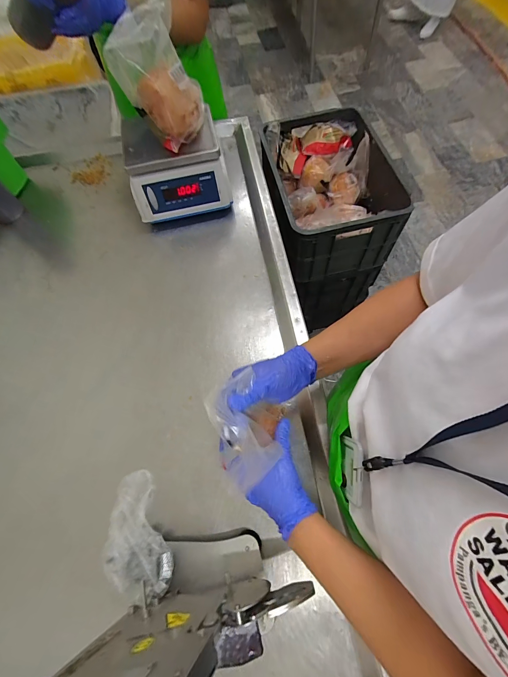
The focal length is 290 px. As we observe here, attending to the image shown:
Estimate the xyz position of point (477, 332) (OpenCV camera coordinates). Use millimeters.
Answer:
(166, -5, 214)

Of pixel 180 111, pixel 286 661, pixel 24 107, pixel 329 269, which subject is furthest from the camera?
pixel 24 107

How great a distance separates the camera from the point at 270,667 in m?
0.41

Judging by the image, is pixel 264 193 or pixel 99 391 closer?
pixel 99 391

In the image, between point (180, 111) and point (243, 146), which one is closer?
point (180, 111)

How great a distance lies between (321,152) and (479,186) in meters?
1.24

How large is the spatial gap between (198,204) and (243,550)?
2.328 ft

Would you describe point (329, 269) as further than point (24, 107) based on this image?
No

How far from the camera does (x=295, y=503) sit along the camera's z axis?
0.36m

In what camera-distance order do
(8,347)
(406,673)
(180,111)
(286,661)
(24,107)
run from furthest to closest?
(24,107) > (8,347) > (180,111) > (286,661) > (406,673)

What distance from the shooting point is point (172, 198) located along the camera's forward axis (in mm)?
688

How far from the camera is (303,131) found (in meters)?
1.00

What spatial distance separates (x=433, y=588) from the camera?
0.20 m

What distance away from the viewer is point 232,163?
32.41 inches

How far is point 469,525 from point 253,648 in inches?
13.80

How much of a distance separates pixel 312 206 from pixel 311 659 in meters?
1.06

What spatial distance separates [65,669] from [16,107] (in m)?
1.94

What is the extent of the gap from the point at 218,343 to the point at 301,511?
0.35m

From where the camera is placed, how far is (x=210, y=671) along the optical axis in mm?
264

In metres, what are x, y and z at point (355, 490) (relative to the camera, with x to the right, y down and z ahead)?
(0.110, 0.164, 0.318)

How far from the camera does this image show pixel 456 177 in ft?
5.44

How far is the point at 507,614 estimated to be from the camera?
0.532ft

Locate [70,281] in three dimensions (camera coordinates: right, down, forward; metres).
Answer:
(-0.451, -0.142, 0.717)
